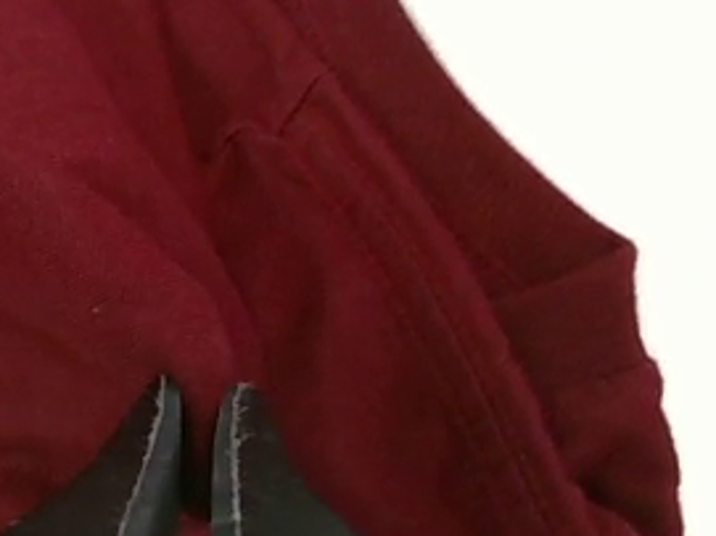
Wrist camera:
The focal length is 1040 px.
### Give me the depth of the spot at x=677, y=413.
17.5 cm

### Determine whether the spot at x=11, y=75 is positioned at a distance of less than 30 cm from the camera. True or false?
true

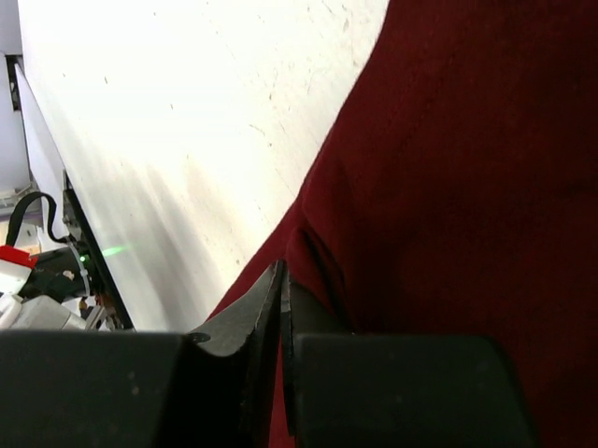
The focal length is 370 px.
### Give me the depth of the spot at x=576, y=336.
8.3 cm

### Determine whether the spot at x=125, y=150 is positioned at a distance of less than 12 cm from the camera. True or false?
false

